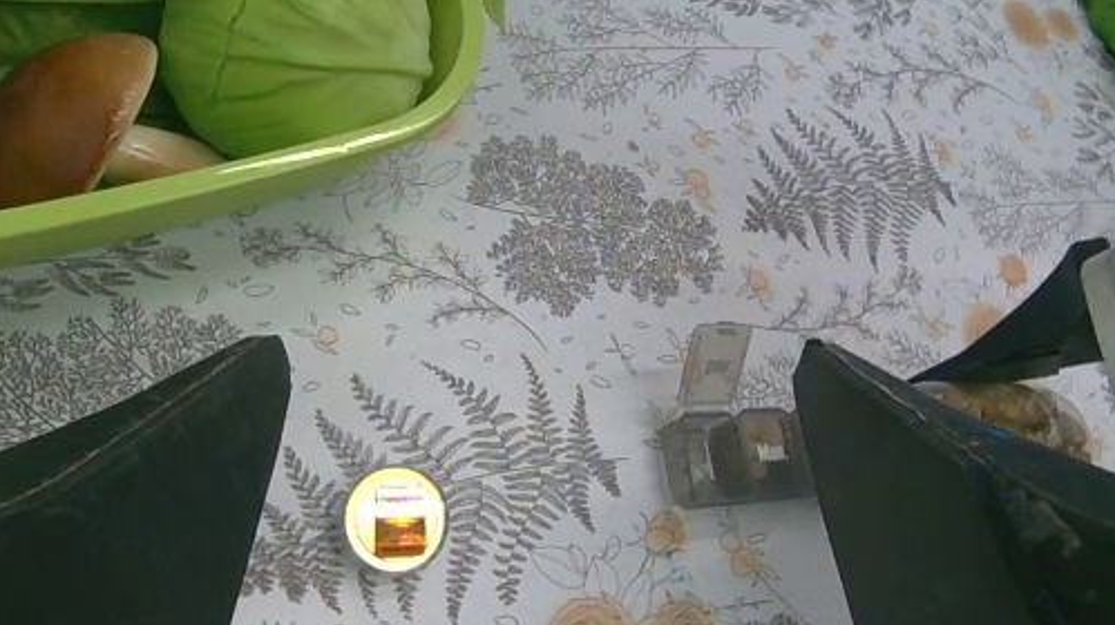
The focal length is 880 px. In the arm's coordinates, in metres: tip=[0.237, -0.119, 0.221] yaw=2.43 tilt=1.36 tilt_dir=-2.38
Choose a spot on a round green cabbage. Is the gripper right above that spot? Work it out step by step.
Round green cabbage: at (296, 21)
Spot straight below the gripper: (325, 534)
Error right in the picture ≈ -0.043 m
Error up in the picture ≈ 0.146 m
Picture right, in the arm's axes = (cos(yaw), sin(yaw)) = (cos(2.43), sin(2.43)) = (-0.757, 0.653)
Picture up, in the arm's axes = (-sin(yaw), cos(yaw)) = (-0.653, -0.757)
Move = error right × picture right + error up × picture up = -0.043 × (-0.757, 0.653) + 0.146 × (-0.653, -0.757) = (-0.063, -0.139) m
Goal = tip + move = (0.237, -0.119) + (-0.063, -0.139) = (0.174, -0.258) m
Distance to move = √((-0.063)² + (-0.139)²) = 0.153 m
Lined up (within 0.02 m)? 0.153 ≥ 0.02, so no
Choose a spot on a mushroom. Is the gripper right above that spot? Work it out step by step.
Mushroom: at (63, 132)
Spot straight below the gripper: (325, 534)
Error right in the picture ≈ -0.105 m
Error up in the picture ≈ 0.105 m
Picture right, in the arm's axes = (cos(yaw), sin(yaw)) = (cos(2.43), sin(2.43)) = (-0.757, 0.653)
Picture up, in the arm's axes = (-sin(yaw), cos(yaw)) = (-0.653, -0.757)
Move = error right × picture right + error up × picture up = -0.105 × (-0.757, 0.653) + 0.105 × (-0.653, -0.757) = (0.011, -0.148) m
Goal = tip + move = (0.237, -0.119) + (0.011, -0.148) = (0.248, -0.267) m
Distance to move = √(0.011² + (-0.148)²) = 0.148 m
Lined up (within 0.02 m)? 0.148 ≥ 0.02, so no
